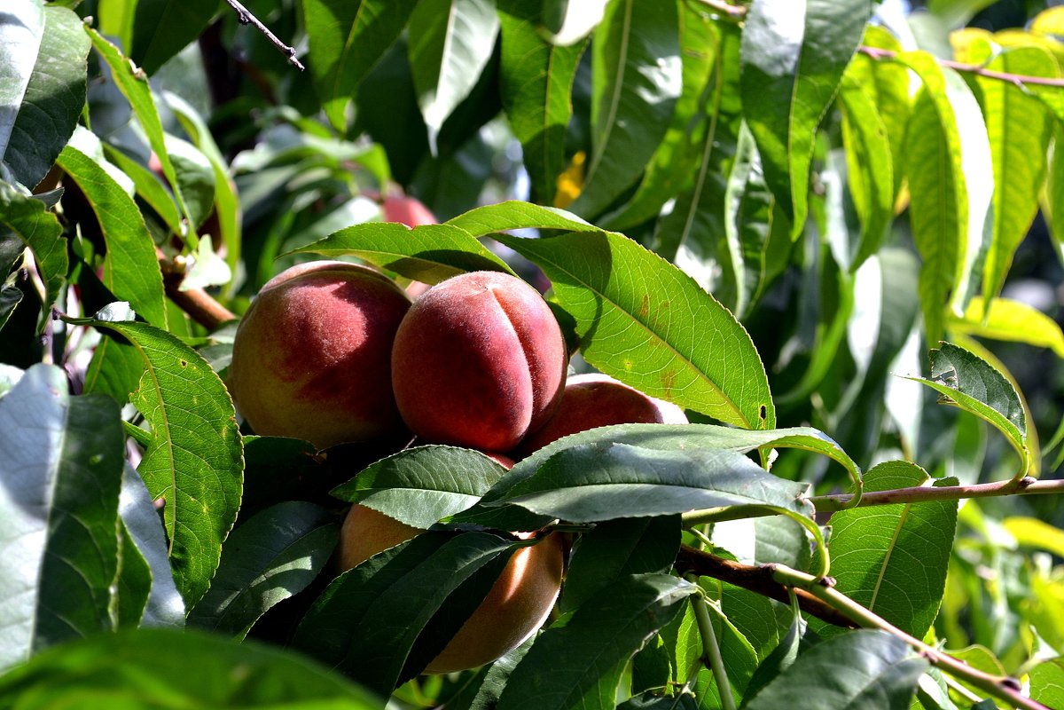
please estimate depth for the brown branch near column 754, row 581 The depth is 49.8 cm.
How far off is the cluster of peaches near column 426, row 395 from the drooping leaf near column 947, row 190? About 36.5 cm, straight-line.
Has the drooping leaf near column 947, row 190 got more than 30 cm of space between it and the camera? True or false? True.
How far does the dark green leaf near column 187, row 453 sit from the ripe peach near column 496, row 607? Somewhere around 11.3 cm.
